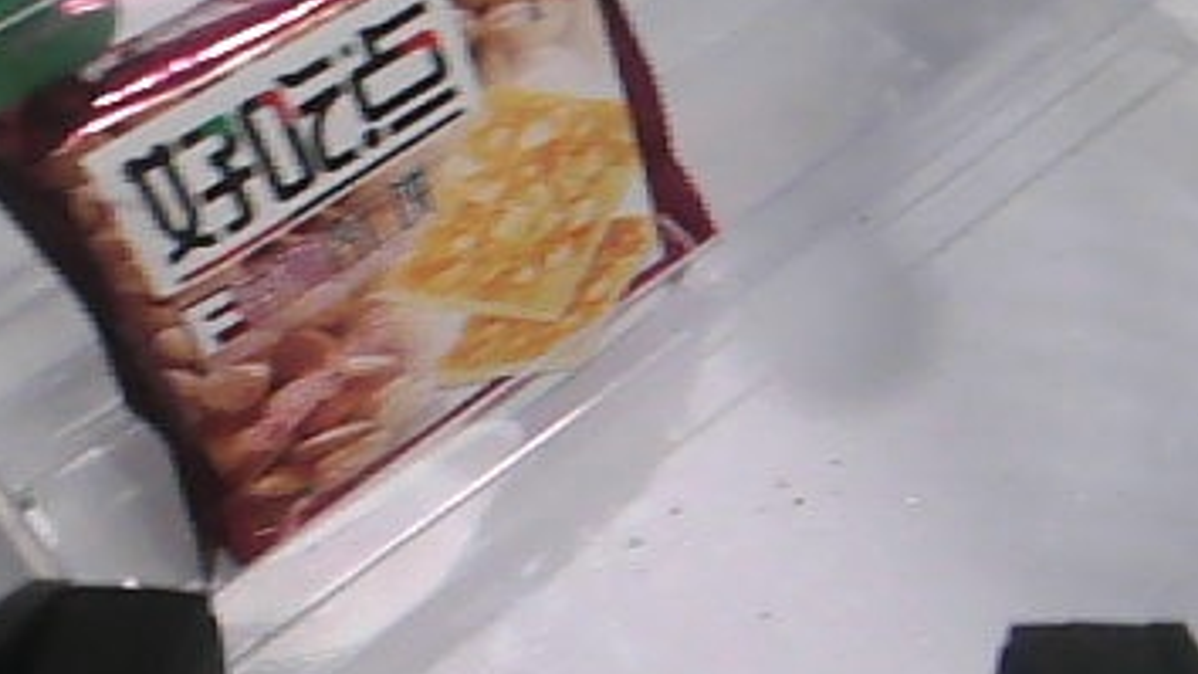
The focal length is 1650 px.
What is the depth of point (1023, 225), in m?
0.45
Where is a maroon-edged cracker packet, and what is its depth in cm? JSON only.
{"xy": [370, 191], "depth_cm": 34.9}
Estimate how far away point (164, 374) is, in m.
0.34
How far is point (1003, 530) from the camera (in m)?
0.40
